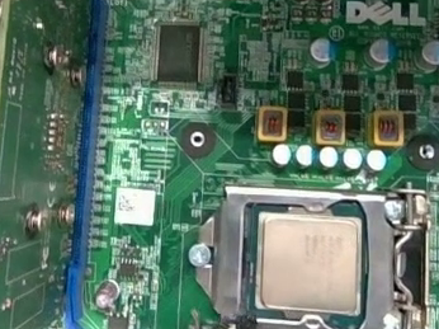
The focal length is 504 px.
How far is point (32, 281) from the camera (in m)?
0.125
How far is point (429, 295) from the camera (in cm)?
15.9
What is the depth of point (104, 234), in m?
0.168
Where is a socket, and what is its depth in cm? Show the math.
Pixel: (309, 273)
Endpoints: (194, 270), (426, 273)
Size in pixels = √((426 - 194)² + (273 - 270)²) = 232 px
Physical size ≈ 7.4 cm
Depth = focal length × physical size / size in pixels = 504 × 7.4 / 232 = 16.1 cm
